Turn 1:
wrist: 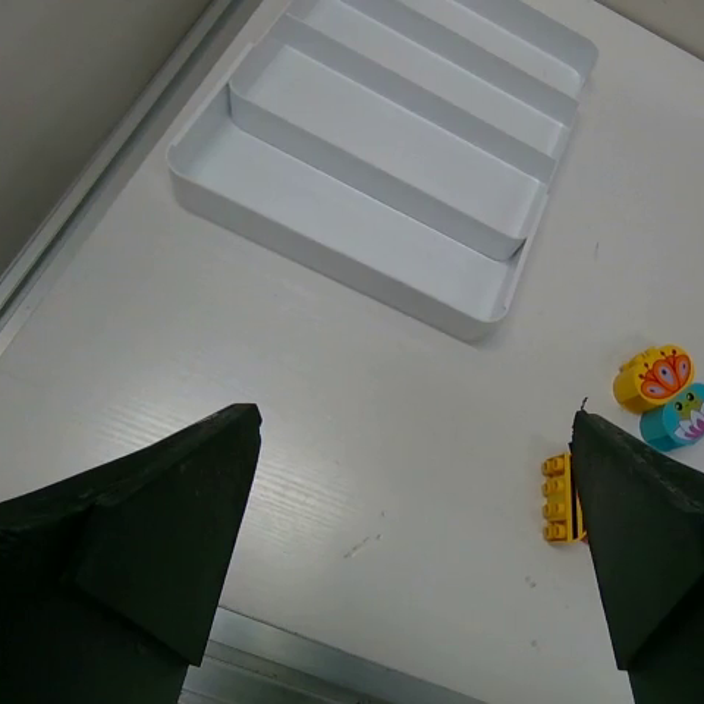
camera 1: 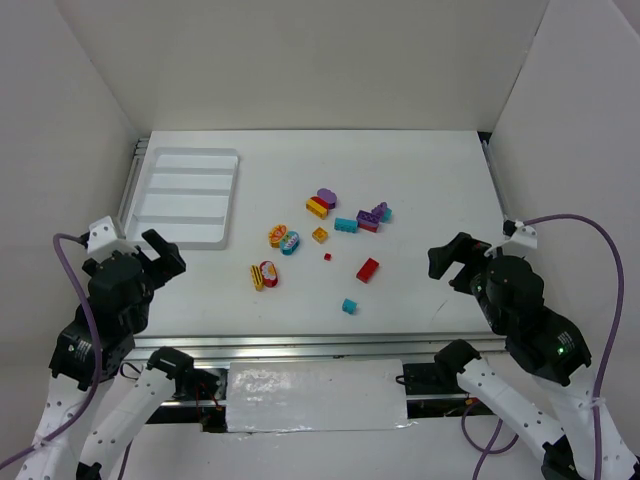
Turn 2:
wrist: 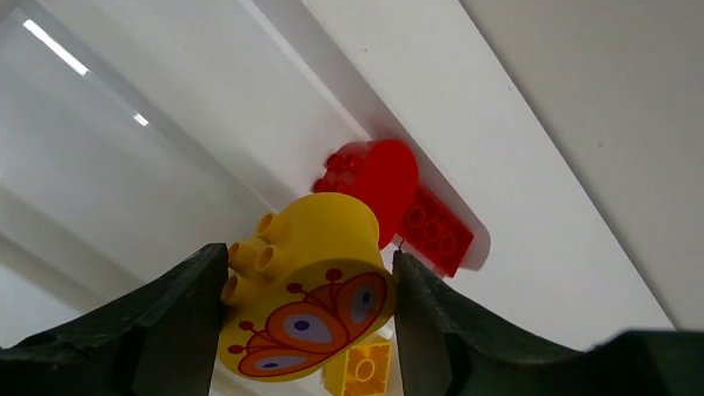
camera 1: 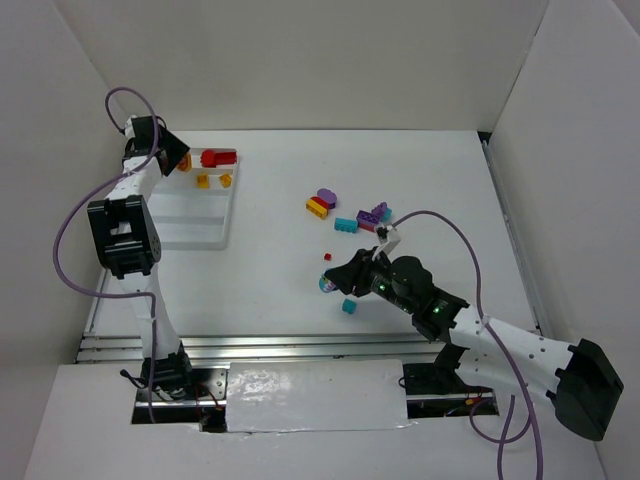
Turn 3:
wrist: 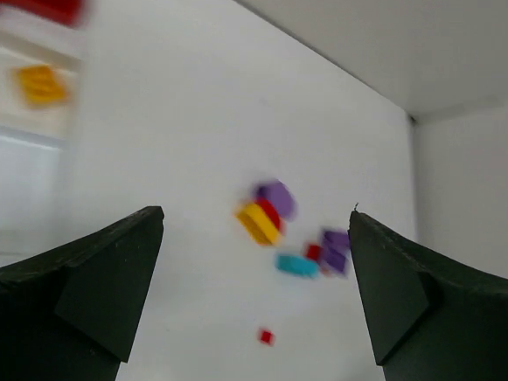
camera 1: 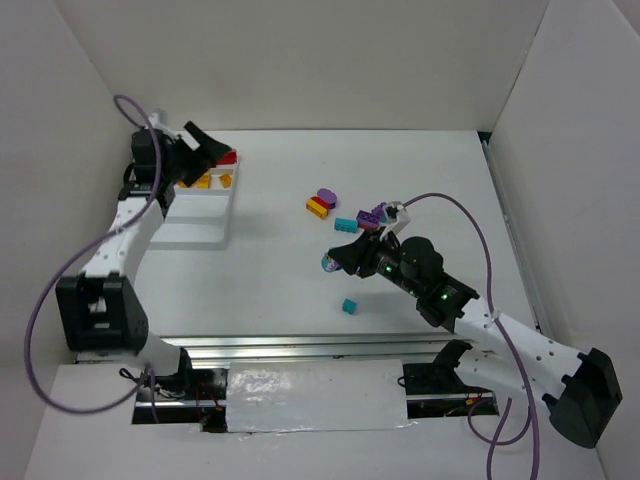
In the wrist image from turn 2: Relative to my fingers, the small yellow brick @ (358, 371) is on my right.
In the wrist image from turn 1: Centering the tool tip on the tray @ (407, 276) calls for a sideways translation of 0.02 metres left.
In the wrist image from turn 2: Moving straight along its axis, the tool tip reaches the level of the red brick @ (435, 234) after 0.08 metres.
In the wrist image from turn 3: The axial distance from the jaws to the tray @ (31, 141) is 0.13 metres.
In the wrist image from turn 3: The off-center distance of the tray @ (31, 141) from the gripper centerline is 0.20 metres left.
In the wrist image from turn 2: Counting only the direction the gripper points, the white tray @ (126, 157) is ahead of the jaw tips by 0.07 metres.
